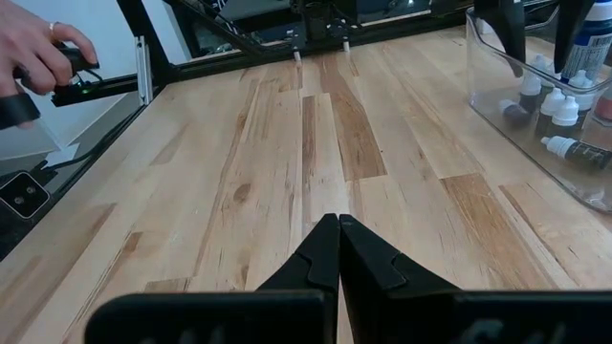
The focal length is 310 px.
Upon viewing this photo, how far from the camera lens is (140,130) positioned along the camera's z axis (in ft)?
1.750

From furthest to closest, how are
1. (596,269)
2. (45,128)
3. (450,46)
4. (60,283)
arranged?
1. (45,128)
2. (450,46)
3. (60,283)
4. (596,269)

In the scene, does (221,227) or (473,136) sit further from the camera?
(473,136)

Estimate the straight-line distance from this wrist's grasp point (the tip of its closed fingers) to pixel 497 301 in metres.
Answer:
0.075

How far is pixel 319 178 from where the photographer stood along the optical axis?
1.091ft

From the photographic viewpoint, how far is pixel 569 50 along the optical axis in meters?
0.271

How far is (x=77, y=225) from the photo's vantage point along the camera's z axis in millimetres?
346

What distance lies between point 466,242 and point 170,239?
0.852 ft

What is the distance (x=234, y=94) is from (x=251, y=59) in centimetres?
15.8

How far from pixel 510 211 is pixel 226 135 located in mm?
360

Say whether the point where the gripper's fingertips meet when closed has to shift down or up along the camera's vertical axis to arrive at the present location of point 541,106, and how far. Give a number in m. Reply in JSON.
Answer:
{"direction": "up", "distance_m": 0.079}

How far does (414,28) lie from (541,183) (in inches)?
20.11

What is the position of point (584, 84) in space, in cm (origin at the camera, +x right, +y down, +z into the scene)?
(24.3, -7.7, 27.0)

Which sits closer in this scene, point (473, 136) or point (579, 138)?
point (579, 138)

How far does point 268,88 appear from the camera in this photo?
576 millimetres

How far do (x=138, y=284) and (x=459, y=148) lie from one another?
332 millimetres

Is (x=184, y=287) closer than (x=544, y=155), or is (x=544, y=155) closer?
(x=184, y=287)

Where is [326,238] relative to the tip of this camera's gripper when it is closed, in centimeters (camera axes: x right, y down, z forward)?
(-0.5, -0.1, -2.5)

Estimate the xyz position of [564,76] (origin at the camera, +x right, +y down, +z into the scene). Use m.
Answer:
(0.236, -0.088, 0.282)

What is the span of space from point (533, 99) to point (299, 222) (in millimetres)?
249

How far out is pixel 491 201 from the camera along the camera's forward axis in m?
0.262

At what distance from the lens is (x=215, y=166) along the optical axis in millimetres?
391

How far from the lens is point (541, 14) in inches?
21.00

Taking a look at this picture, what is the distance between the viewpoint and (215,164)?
395 mm

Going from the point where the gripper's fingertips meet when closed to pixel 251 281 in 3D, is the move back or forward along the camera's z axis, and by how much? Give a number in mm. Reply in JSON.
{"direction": "forward", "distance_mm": 135}

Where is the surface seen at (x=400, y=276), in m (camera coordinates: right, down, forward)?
(0.019, 0.021, 0.063)

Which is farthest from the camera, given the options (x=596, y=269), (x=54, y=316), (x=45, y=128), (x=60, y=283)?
(x=45, y=128)
